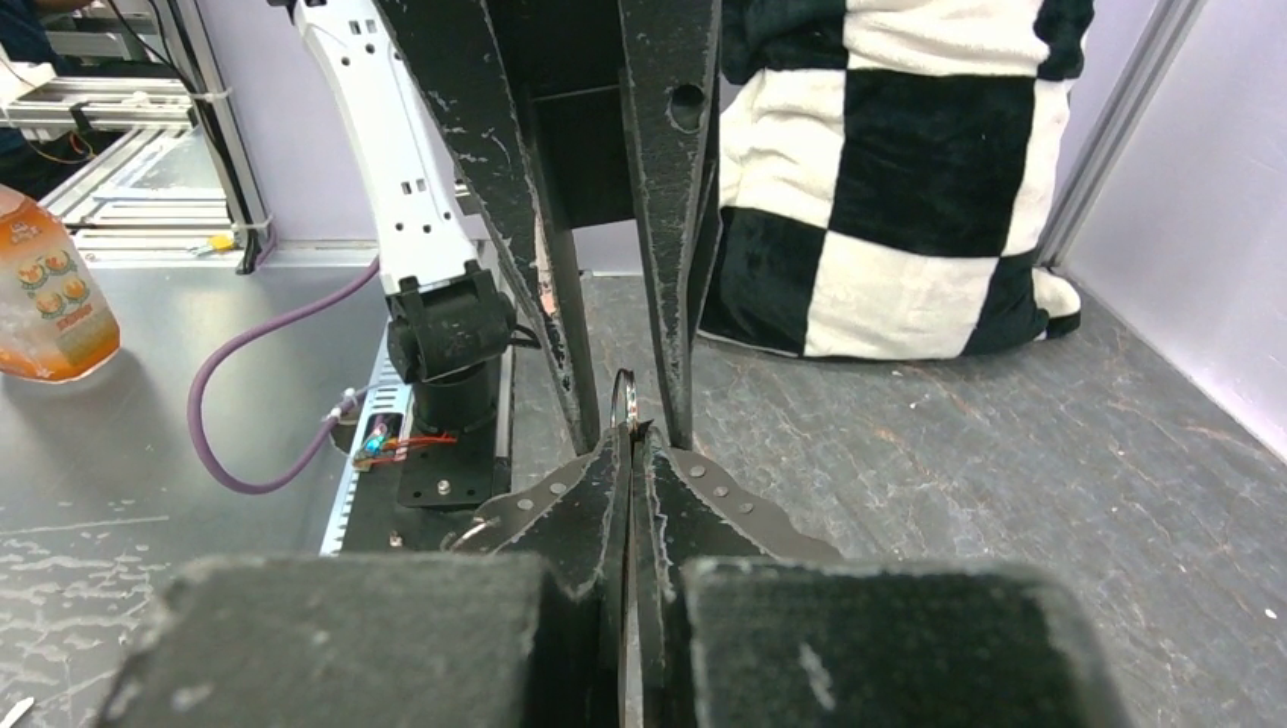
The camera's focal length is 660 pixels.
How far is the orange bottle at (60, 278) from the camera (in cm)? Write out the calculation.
Physical size: about 13.5 cm
Edge pixels: (60, 223), (60, 381)
Size in the image = 381 - 223 = 158 px
Depth = focal length * physical size / size in the image = 660 * 13.5 / 158 = 56.4 cm
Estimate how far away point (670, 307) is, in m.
0.149
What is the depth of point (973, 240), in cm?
57.7
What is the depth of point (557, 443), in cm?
56.0
